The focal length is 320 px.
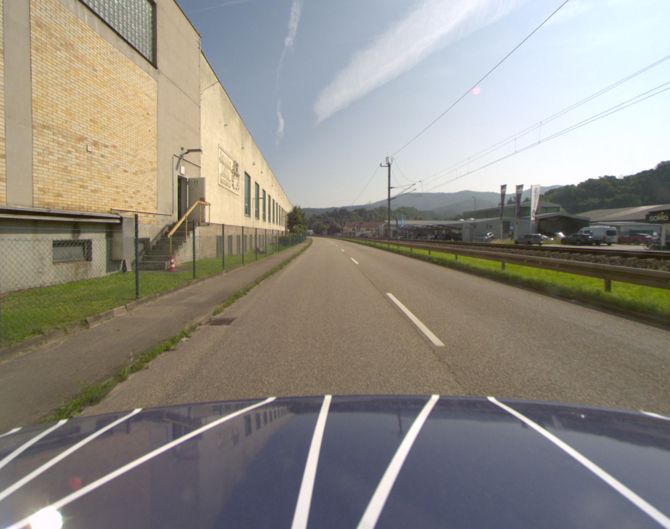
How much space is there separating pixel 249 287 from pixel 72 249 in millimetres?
4699

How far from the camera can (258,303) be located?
7.95 meters

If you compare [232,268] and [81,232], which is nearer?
[81,232]

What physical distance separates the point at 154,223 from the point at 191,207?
2.45 meters

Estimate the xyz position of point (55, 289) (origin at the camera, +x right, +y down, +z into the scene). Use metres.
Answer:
(-6.81, 0.58, 7.63)

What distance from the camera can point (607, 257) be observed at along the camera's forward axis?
1283cm

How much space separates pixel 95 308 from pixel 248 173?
80.0 ft

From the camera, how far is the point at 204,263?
47.3ft

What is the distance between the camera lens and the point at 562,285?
8.48 meters

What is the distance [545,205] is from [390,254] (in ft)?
215

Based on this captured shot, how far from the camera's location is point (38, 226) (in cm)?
674

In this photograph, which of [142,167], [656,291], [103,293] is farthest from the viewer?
[142,167]

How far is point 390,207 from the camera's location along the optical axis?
43.5m

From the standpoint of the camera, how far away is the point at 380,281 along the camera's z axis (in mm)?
11067

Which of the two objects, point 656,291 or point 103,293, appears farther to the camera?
point 103,293

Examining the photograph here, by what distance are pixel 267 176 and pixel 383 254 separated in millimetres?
25218

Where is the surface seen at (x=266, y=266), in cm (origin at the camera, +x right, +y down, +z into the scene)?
(-348, 5, 1590)

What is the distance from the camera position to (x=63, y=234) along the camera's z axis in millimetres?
7752

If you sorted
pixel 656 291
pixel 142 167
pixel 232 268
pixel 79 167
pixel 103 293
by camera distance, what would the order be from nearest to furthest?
pixel 656 291
pixel 103 293
pixel 79 167
pixel 142 167
pixel 232 268

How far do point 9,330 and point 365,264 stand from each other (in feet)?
44.9

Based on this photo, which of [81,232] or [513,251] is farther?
[513,251]

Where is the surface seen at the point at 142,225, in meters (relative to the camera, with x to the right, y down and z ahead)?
(-6.72, -1.37, 10.79)

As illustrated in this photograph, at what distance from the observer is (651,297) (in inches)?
264
